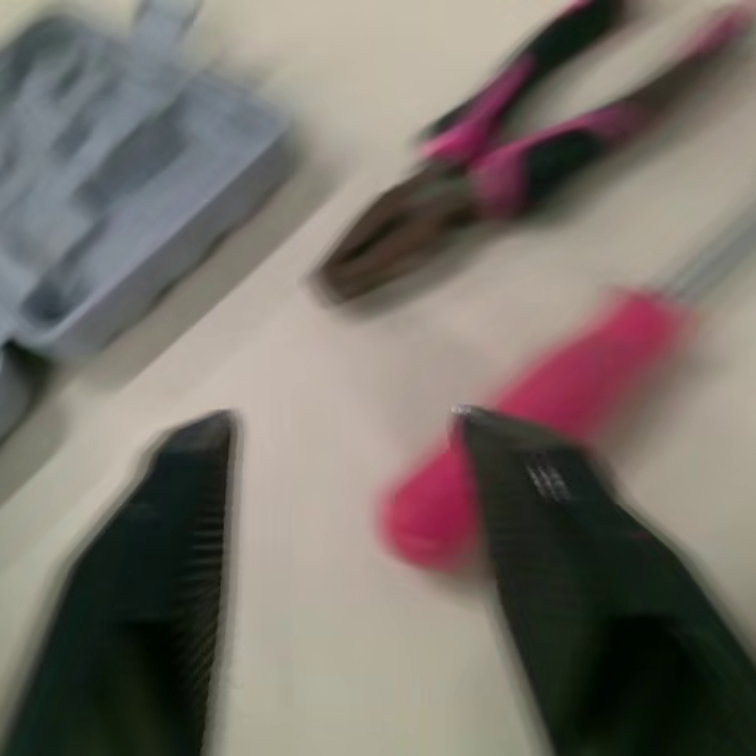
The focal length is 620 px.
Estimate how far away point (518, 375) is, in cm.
14.9
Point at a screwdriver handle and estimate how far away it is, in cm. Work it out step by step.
Position in the image: (526, 172)
Opposite edges: (478, 201), (738, 40)
Size in pixels = sqrt((738 - 478)^2 + (201 - 40)^2) = 306 px
Real size ≈ 9.3 cm
Depth = focal length * real size / size in pixels = 620 * 9.3 / 306 = 18.8 cm
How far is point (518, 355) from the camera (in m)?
0.165
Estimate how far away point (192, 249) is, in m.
0.217
